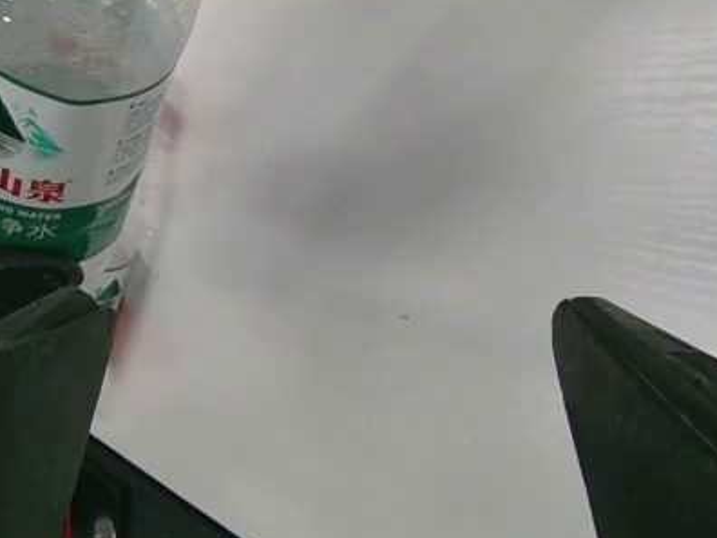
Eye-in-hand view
Quick one: depth of the surface at (567, 464) in metres?

0.286

Seen from the camera, which is farther off, the surface at (131, 408) or the surface at (390, 397)?

surface at (131, 408)

I want to know how far the surface at (417, 8) is from the camera. Answer in metres.

0.324

Tell me if the surface at (60, 272) is nearer to the camera than 0.34 m. (Y/N)

Y

Can you tell if the surface at (692, 156) is closer to the camera than the surface at (325, 96)? (Y/N)

Y

Measure how far the surface at (325, 96) and the surface at (131, 408) are from each other. Answer in metres.

0.269

The surface at (417, 8) from the surface at (692, 156), distance in metres?

0.135

